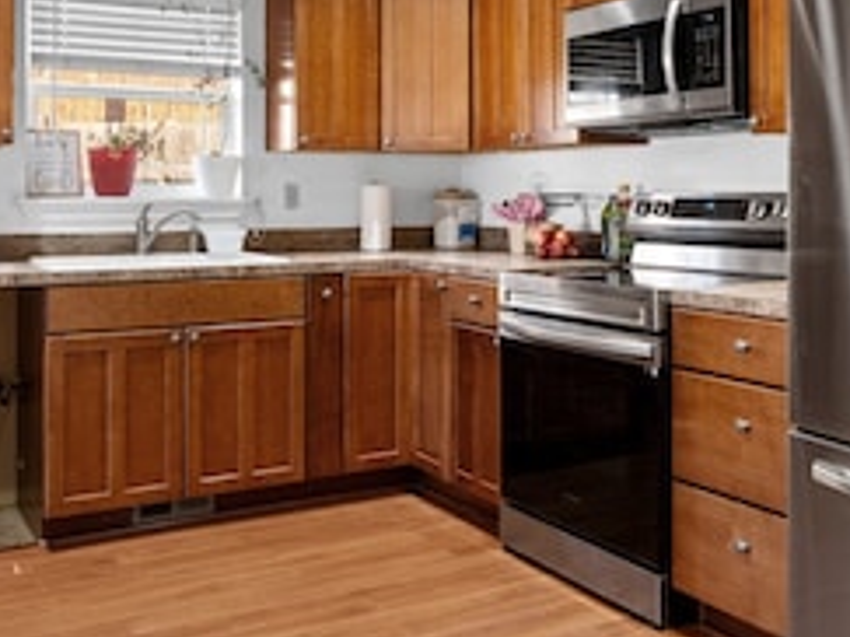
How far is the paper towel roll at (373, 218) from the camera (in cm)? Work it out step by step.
Endpoints: (375, 182), (375, 254)
True span: about 31.2 cm
Span in the image = 254 - 182 = 72 px
Focal length: about 1070 px
Depth = focal length * true span / span in the image = 1070 * 31.2 / 72 = 463.7 cm
